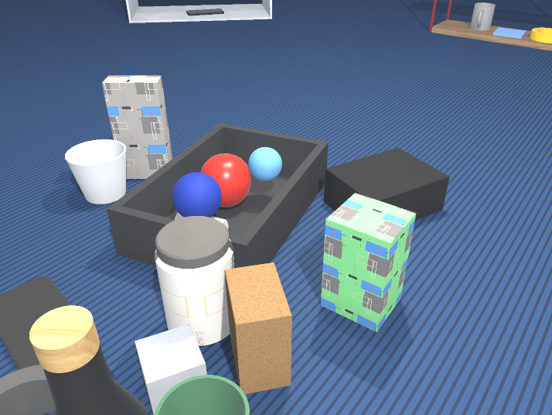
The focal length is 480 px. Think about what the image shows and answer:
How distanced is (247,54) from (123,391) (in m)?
1.329

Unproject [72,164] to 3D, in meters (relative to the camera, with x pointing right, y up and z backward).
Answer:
(-0.304, 0.064, -0.730)

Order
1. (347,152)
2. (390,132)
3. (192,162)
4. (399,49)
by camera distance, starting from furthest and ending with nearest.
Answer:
(399,49) > (390,132) > (347,152) > (192,162)

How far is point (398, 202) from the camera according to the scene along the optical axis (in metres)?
0.687

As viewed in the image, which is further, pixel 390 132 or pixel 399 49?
pixel 399 49

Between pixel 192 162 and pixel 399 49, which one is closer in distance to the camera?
pixel 192 162

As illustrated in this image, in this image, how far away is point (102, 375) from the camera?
26.2 centimetres

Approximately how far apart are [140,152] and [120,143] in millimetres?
39

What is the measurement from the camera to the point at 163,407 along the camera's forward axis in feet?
1.211

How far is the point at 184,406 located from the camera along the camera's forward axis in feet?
1.283

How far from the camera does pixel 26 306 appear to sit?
57.2 centimetres

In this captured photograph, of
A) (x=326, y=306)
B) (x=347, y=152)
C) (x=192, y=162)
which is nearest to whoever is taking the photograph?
(x=326, y=306)

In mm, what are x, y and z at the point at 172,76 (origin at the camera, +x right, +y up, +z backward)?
(-279, 353, -1312)

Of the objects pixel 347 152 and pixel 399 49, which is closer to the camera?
pixel 347 152

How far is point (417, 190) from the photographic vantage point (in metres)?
0.695

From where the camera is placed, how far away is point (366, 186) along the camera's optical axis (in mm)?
696

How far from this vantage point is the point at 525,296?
589mm

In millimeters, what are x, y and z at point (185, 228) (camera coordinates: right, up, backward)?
(-94, -21, -502)

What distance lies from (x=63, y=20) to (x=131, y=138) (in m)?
1.366

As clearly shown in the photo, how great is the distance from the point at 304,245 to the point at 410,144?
1.297 feet

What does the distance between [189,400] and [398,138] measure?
725 millimetres

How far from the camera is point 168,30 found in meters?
1.744

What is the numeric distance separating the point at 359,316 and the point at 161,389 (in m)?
0.231
